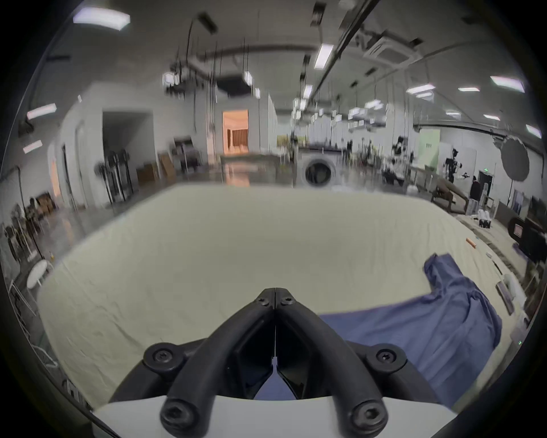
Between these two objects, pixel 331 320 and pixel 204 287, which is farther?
pixel 204 287

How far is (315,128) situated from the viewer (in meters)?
7.01

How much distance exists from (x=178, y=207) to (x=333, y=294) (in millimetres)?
722

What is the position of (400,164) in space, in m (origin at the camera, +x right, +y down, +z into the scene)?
(3.939, -1.713, 3.843)

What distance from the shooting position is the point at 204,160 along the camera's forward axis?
19.709 feet

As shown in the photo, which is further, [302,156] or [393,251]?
[302,156]

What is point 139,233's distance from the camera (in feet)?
1.48

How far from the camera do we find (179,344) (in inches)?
7.03

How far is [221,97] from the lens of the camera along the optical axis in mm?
5432

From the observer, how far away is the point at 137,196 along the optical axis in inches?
111.49

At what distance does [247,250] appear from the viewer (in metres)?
0.42

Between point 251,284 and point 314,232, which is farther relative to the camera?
point 314,232

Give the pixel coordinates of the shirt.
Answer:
(414, 325)

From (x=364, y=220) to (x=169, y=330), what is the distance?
697mm

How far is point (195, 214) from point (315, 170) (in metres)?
1.83

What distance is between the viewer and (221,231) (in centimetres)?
50.0

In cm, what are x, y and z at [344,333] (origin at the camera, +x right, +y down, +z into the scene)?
(11.9, 19.2, 21.0)

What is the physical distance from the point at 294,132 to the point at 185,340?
825.6 centimetres
